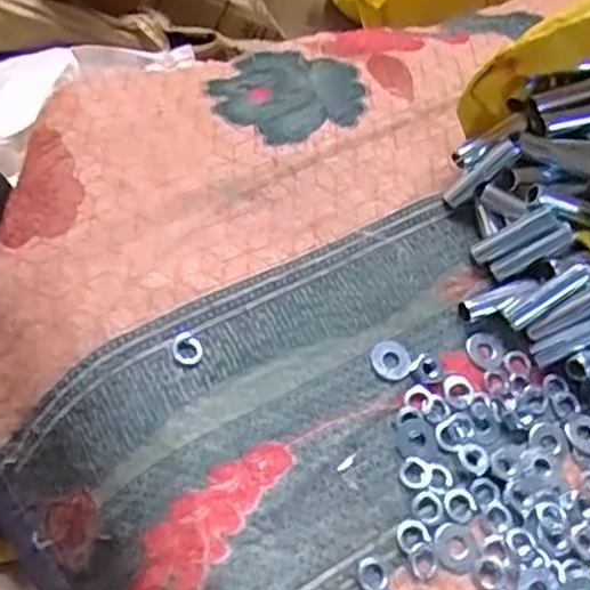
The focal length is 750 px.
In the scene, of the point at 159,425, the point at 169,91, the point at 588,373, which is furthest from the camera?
the point at 169,91

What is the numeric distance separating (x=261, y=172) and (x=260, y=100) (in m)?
0.055

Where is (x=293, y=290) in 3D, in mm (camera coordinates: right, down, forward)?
(-1, -2, 349)

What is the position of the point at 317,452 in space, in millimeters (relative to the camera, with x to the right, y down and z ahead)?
(10, 67, 320)

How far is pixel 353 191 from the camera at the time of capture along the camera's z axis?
38.0cm

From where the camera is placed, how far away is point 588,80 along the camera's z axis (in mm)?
382

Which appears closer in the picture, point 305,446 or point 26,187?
point 305,446

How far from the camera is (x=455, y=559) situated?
0.310 meters

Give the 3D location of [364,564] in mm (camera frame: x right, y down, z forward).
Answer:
(28, 107, 303)

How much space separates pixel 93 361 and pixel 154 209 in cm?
7.9

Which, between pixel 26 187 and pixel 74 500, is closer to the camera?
pixel 74 500

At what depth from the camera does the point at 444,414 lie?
337 mm

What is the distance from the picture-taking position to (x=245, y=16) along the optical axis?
947 mm

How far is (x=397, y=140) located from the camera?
1.302 feet

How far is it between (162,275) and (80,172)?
0.234 ft

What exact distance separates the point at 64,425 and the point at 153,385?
42mm

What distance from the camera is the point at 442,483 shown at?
0.322m

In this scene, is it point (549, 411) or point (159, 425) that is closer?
point (159, 425)

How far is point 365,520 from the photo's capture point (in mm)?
311

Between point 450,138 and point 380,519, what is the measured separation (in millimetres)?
208

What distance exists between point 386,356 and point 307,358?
0.037m

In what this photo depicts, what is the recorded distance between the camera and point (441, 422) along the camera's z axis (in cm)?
33.5

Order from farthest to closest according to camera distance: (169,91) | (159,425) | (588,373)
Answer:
(169,91), (588,373), (159,425)
